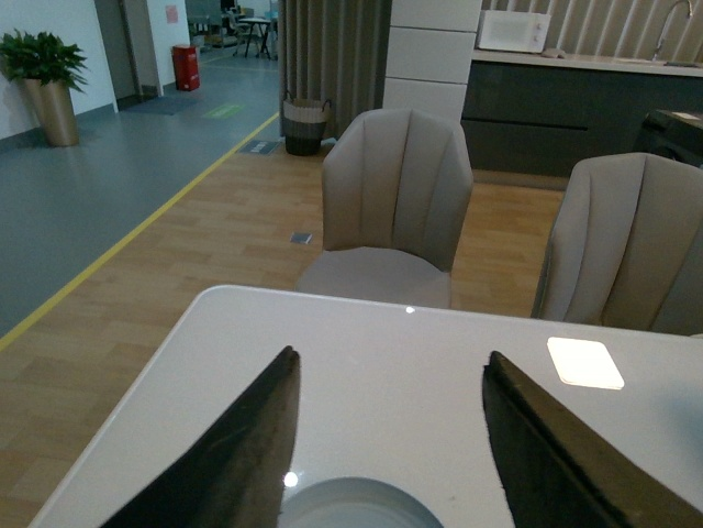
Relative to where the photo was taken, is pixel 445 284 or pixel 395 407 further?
pixel 445 284

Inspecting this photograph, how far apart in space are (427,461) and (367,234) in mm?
896

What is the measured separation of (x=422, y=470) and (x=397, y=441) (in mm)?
47

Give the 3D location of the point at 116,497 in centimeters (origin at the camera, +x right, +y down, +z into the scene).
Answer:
(-24.5, 23.8, 45.4)

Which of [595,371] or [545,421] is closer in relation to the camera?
[545,421]

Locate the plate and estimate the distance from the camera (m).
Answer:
(358, 506), 0.444 m

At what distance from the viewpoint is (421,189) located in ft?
4.02

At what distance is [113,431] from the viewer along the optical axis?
0.52 meters

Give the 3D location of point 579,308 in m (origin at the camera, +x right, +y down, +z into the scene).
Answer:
(0.549, 0.092, 1.048)

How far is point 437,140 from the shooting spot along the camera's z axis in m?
1.16

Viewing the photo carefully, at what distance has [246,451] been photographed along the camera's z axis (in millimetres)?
68

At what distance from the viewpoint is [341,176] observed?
1226 mm

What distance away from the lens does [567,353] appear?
68.4cm

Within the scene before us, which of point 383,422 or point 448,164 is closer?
point 383,422

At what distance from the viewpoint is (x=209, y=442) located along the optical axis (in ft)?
0.22

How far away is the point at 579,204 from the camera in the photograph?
0.99m

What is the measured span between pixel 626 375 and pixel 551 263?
405mm

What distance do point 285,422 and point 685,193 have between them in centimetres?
118.5
